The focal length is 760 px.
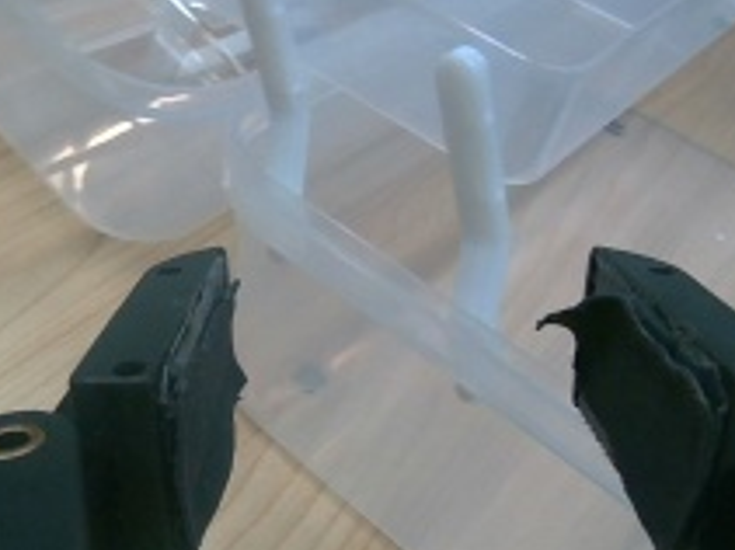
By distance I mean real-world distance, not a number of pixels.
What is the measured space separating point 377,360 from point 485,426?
1.30 inches

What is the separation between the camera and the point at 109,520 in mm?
79

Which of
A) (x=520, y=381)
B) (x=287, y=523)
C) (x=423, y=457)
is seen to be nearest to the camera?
(x=520, y=381)

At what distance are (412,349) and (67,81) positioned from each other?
0.14 m

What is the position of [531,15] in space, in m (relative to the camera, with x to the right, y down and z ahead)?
(0.049, -0.077, 0.231)

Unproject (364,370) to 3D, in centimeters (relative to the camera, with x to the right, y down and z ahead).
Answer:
(-0.1, 2.6, 20.0)

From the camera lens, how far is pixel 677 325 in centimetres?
9.0

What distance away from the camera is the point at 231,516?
0.23 meters

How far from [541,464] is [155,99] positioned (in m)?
0.14

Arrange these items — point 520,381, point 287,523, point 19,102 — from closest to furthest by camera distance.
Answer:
point 520,381
point 287,523
point 19,102

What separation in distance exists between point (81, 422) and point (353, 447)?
0.492 feet

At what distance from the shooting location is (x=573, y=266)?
13.37 inches

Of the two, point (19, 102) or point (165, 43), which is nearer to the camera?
point (19, 102)

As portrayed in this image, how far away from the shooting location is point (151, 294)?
0.10 m

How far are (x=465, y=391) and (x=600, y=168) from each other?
0.26 metres

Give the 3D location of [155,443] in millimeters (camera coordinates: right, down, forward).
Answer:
(-22, 18, 77)

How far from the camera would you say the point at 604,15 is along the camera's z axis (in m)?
0.23

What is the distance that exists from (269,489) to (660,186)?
0.27m

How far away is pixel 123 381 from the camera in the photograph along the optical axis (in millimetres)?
77

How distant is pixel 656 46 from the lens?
7.13 inches

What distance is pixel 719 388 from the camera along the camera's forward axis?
0.08m

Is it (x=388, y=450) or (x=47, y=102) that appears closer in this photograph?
(x=388, y=450)

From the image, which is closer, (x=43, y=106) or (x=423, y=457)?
(x=423, y=457)
